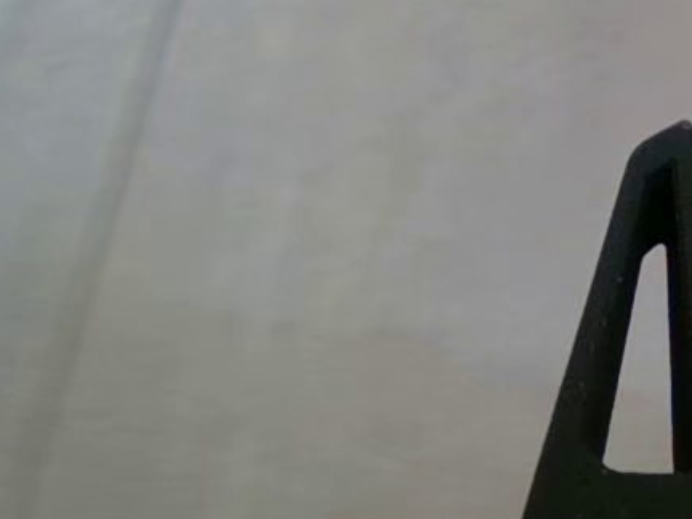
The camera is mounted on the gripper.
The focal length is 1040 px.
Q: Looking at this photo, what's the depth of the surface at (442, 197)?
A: about 10.9 inches
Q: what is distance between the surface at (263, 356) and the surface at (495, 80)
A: about 3.8 inches
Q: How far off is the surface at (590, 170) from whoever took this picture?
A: about 11.3 inches
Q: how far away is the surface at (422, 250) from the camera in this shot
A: about 10.8 inches
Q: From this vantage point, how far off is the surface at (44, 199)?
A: about 10.0 inches
